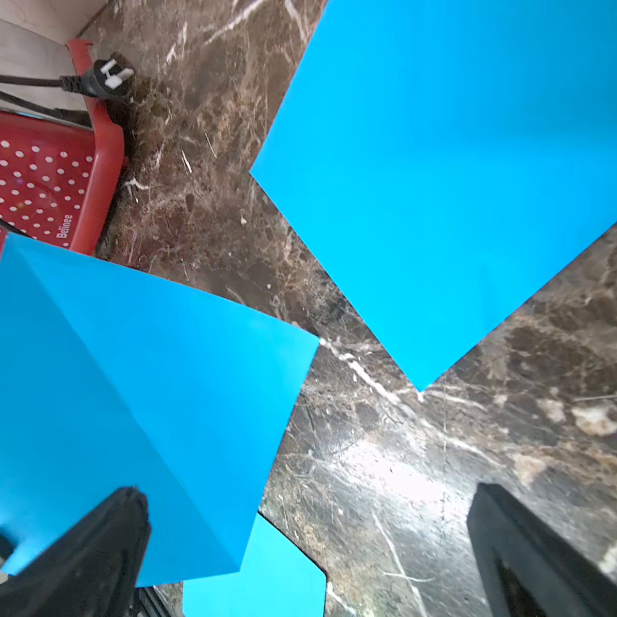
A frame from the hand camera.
Prompt: How far does the blue sheet at pixel (277, 585) sit to either side of the jaws? I need it in millimeters. Reply in plain English.
Response: The left-right offset of the blue sheet at pixel (277, 585) with respect to the end effector is 26 mm left.

Prompt: Homework: given the wrist camera view, must the robot's hand move up or down to point directly at the blue paper at pixel (476, 127)? Reply in plain English.
Response: Pointing the TCP at the blue paper at pixel (476, 127) means moving it in the image up.

Prompt: Please estimate how far the blue paper at pixel (476, 127) lies ahead of the gripper tips along its pointing axis. I need it in millimeters. Reply in plain English.
Response: For the fingertips to be even with the blue paper at pixel (476, 127), the arm must advance 117 mm.

Prompt: Robot, how far forward along the approach axis is the blue sheet at pixel (277, 585) from your fingertips? I need it in millimeters. Reply in plain English.
Response: Ignoring sideways offset, the blue sheet at pixel (277, 585) is ahead of the fingertips along the gripper's axis by 95 mm.

Prompt: Tell me the sideways distance I'd have to cover to line up with the blue paper at pixel (476, 127). I need it in millimeters. Reply in plain English.
Response: The side-to-side move that centers the gripper on the blue paper at pixel (476, 127) is 77 mm right.

